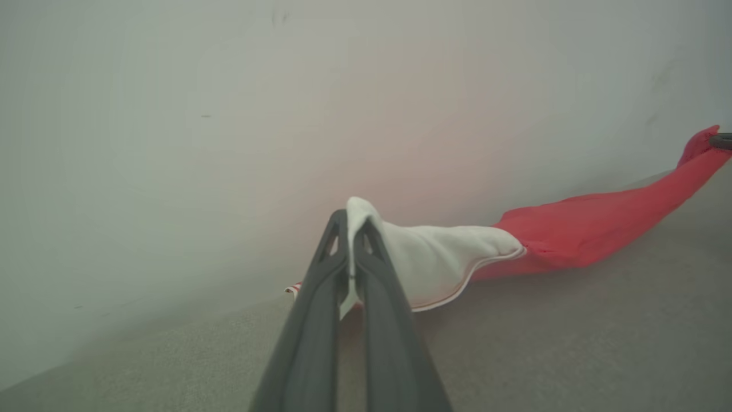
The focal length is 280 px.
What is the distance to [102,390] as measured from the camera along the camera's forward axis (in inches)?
8.86

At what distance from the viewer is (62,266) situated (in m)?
0.38

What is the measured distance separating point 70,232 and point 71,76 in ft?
0.69

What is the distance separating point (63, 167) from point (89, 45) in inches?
6.03

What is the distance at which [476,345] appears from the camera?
8.84 inches

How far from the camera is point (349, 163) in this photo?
0.40 metres

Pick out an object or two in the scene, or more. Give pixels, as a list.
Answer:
- white sleeve (434, 258)
- garment (577, 229)

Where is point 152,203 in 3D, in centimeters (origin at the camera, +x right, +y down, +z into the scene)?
(-28.4, 1.1, 36.4)

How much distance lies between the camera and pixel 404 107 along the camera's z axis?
37.6cm

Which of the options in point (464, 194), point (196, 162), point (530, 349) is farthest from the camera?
point (464, 194)

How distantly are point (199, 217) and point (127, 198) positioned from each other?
88 millimetres

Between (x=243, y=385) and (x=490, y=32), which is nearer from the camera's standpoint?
(x=243, y=385)

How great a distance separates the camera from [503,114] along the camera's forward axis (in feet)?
1.36

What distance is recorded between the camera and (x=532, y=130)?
0.43 metres

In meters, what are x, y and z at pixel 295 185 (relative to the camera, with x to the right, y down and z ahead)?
(-0.100, -0.014, 0.394)

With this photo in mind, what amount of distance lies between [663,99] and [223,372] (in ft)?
2.47

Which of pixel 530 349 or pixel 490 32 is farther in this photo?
pixel 490 32

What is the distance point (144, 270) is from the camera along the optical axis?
16.00 inches
